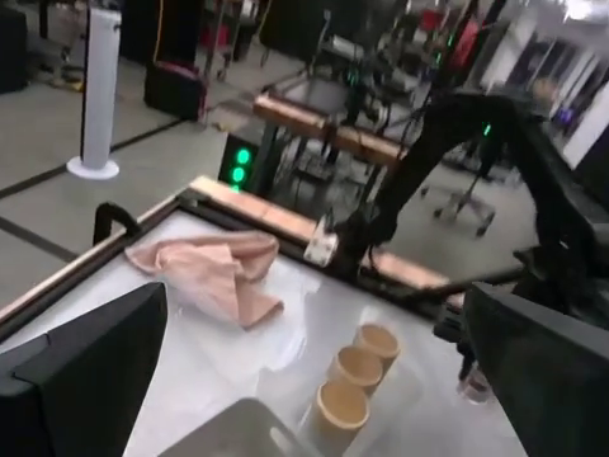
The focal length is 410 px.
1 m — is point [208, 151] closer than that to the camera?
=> no
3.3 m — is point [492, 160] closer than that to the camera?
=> yes
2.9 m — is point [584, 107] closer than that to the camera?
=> no
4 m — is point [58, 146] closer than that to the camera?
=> yes
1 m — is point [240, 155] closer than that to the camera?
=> no
